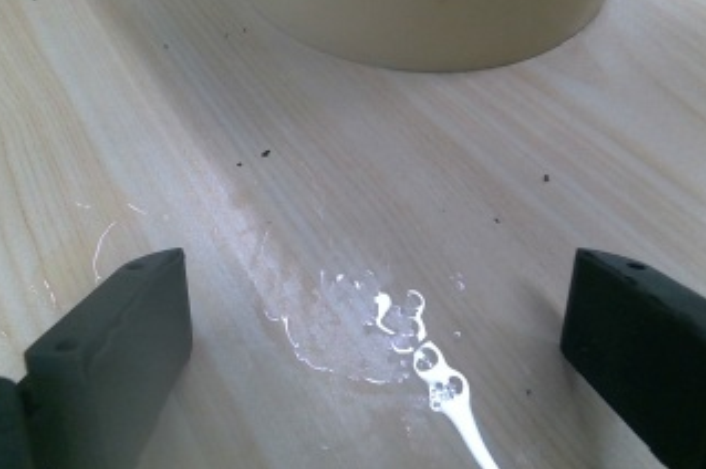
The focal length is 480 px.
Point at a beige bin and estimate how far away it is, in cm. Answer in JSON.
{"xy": [401, 25], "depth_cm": 12.9}
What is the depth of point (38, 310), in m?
0.11
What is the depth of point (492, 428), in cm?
9.4
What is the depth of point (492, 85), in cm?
13.9
